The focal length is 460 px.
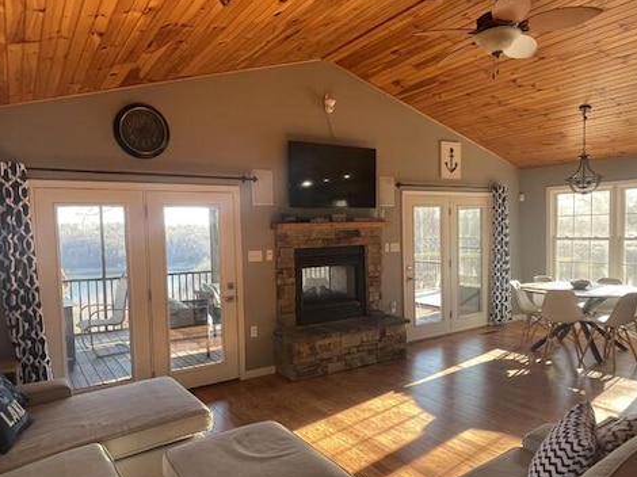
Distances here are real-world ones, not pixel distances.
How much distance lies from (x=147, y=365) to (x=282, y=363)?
1.39 m

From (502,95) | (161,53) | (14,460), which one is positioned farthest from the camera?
(502,95)

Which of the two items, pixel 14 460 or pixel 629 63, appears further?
pixel 629 63

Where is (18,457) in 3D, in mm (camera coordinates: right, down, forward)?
(-1508, 1101, 2242)

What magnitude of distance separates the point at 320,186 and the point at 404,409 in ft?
8.41

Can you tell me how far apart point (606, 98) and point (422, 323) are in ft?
11.0

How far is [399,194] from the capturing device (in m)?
6.12

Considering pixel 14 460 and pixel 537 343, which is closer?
pixel 14 460

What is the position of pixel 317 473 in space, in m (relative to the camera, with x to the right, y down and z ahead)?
(0.00, 1.05, 2.03)

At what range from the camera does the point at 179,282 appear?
4.54m

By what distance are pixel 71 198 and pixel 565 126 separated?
18.1 feet

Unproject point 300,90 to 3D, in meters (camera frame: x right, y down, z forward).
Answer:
(-0.21, -1.65, 5.25)

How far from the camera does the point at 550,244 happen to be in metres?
7.36

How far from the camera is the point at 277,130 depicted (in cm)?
510

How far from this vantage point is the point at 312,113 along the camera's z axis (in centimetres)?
534

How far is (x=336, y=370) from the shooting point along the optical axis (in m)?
5.00

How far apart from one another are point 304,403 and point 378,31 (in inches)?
139

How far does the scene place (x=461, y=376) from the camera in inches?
191

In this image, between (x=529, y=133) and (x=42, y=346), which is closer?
(x=42, y=346)

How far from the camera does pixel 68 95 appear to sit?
389 centimetres

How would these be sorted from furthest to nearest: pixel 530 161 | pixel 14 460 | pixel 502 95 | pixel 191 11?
pixel 530 161
pixel 502 95
pixel 191 11
pixel 14 460

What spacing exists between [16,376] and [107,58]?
2461mm

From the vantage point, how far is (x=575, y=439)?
163 cm
